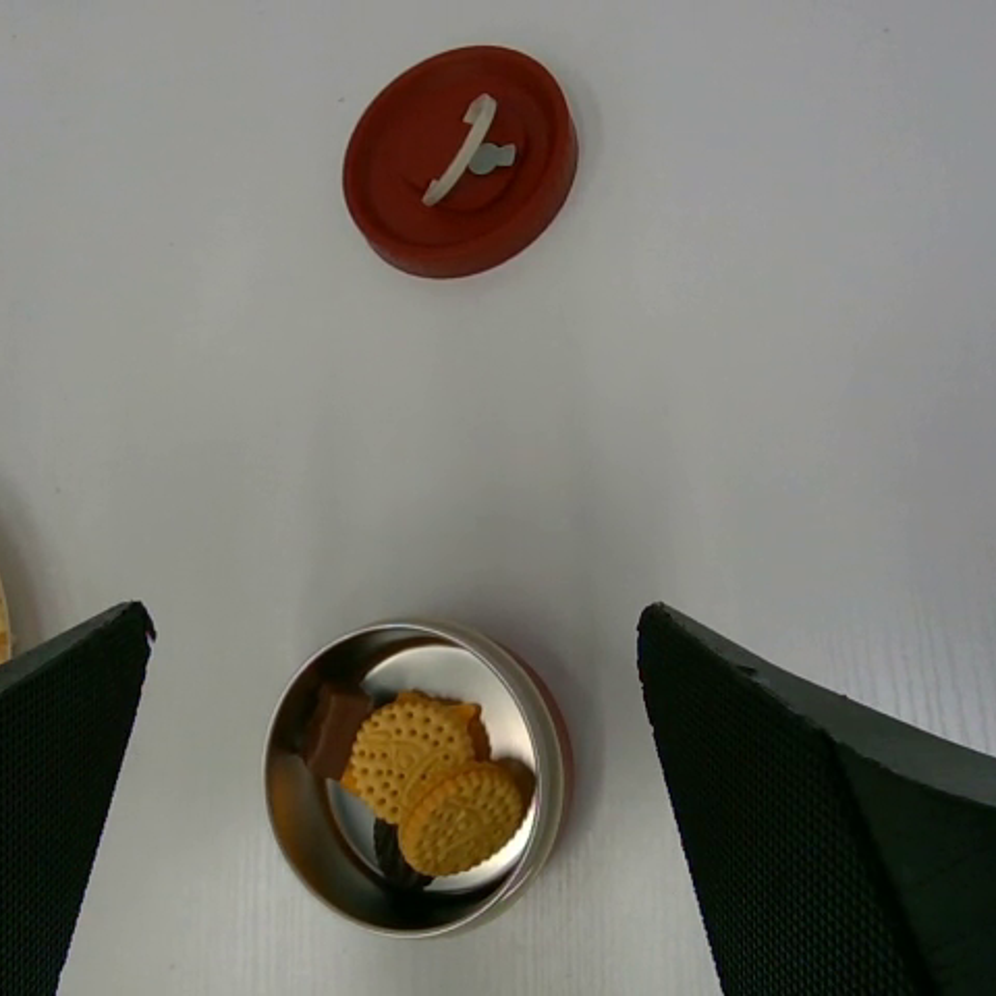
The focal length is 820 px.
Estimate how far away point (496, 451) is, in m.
0.363
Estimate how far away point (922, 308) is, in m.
0.311
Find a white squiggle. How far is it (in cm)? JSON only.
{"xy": [472, 146], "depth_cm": 35.7}
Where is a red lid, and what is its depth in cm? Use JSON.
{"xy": [461, 214], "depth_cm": 37.7}
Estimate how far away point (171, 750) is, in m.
0.391
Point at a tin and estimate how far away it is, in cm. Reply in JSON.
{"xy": [366, 669], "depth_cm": 34.3}
